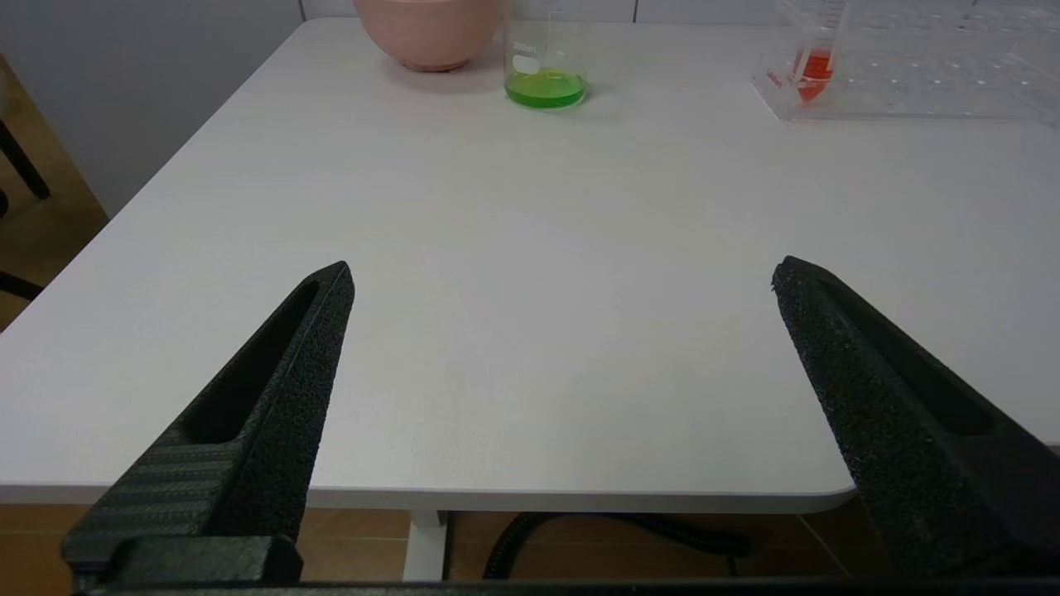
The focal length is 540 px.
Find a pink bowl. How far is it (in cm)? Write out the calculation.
Position in the image: (432, 31)
Opposite edges: (369, 36), (492, 36)
Apparent size = 492 - 369 = 123 px
Actual size: about 11.4 cm
Depth = focal length * actual size / apparent size = 540 * 11.4 / 123 = 50.0 cm
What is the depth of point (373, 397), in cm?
25.1
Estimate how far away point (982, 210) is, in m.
0.37
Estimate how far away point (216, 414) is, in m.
0.08
